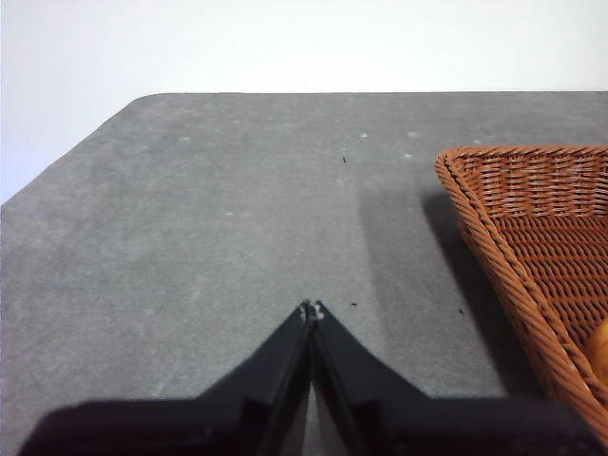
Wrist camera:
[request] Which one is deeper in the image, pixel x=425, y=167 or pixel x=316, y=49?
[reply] I think pixel x=316, y=49.
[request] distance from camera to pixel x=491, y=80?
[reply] Close to 72 cm.
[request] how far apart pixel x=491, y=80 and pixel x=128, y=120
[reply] The distance is about 58 cm.
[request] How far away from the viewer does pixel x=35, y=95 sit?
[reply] Looks like 71 cm.
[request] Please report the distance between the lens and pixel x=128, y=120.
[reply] Pixel x=128, y=120 sits about 63 cm away.
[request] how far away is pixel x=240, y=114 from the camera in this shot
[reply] The camera is 64 cm from pixel x=240, y=114.
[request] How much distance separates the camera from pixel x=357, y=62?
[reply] The camera is 70 cm from pixel x=357, y=62.
